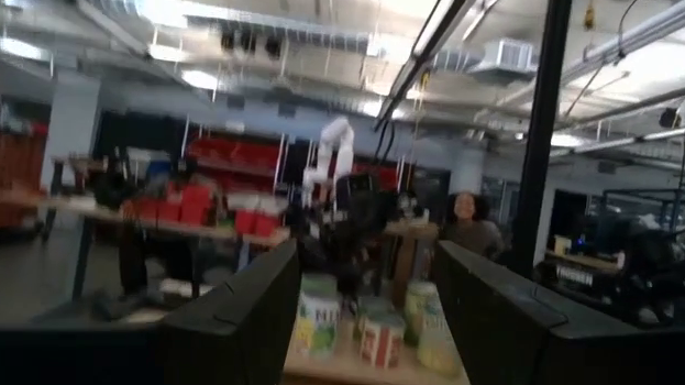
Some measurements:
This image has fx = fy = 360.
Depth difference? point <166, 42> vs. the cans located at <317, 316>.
11.9 feet
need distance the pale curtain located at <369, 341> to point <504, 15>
I can't see the pale curtain here.
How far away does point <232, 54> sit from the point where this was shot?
13.5 feet
